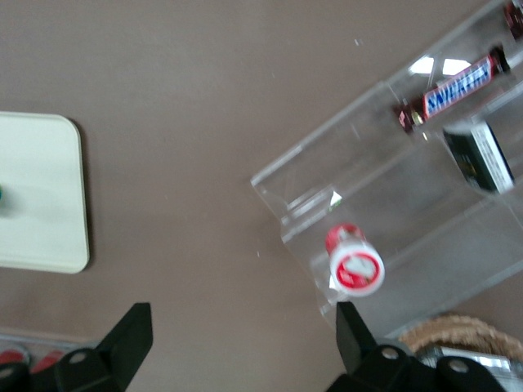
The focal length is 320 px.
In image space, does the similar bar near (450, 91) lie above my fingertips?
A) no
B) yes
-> B) yes
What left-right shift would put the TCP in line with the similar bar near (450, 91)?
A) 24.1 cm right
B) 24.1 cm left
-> A) 24.1 cm right
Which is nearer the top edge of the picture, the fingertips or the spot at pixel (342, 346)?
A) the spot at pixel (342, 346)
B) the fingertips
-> B) the fingertips
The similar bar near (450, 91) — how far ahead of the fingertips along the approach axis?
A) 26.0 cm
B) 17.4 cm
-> A) 26.0 cm
